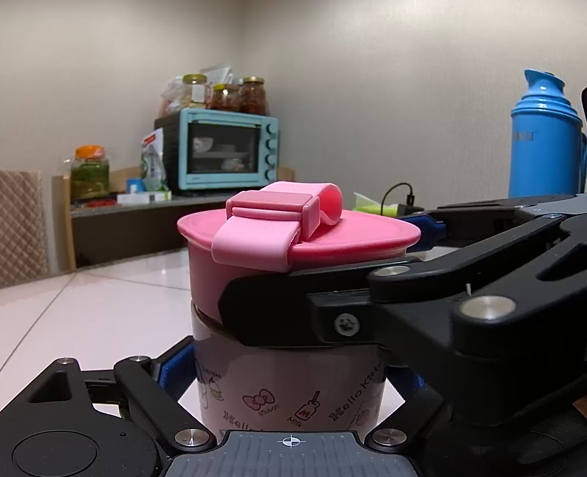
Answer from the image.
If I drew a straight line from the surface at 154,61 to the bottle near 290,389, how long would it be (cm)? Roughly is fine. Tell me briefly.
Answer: Around 143 centimetres.
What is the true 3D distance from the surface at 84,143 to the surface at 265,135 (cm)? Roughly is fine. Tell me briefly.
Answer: About 70 centimetres apart.
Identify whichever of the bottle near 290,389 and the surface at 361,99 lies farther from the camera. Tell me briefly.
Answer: Probably the surface at 361,99.
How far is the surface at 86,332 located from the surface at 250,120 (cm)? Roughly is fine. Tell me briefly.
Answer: approx 108 centimetres
